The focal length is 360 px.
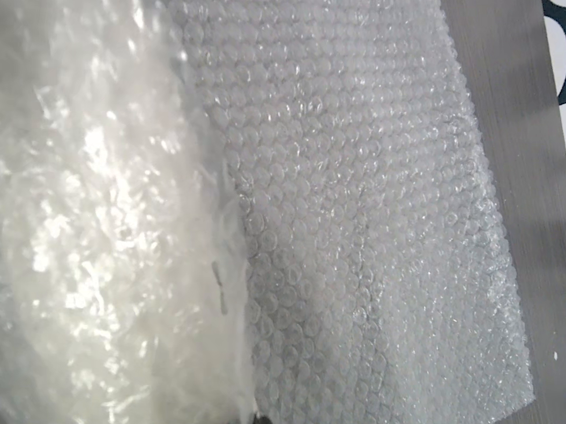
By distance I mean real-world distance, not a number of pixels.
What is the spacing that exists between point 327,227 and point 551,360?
269mm

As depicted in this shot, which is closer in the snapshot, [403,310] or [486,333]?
[403,310]

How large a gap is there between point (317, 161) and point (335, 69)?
5.2cm

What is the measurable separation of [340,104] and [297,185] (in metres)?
0.054

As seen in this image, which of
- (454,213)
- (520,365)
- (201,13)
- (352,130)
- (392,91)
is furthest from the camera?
(520,365)

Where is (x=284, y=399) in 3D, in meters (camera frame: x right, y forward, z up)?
(0.000, 0.166, -0.082)

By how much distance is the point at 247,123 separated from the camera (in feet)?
0.549

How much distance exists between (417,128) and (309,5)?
98 mm

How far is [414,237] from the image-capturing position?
22.7 cm

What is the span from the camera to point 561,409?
0.324 m

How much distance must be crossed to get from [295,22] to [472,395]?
24.6 cm

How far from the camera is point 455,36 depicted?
11.22 inches

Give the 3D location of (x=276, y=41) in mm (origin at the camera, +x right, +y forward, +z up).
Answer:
(-4, 183, 79)

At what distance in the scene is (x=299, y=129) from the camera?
184mm

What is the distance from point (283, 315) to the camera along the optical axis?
0.169 meters

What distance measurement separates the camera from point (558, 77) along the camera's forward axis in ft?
1.440

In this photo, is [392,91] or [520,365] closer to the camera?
[392,91]

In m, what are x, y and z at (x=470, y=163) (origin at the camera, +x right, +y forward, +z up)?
(0.134, 0.274, 0.032)

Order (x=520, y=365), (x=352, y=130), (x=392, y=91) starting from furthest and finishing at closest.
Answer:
(x=520, y=365) > (x=392, y=91) > (x=352, y=130)

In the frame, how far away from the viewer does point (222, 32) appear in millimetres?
166

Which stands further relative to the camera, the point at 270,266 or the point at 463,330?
the point at 463,330

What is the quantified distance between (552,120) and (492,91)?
0.117 m

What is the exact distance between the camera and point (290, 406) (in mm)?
167
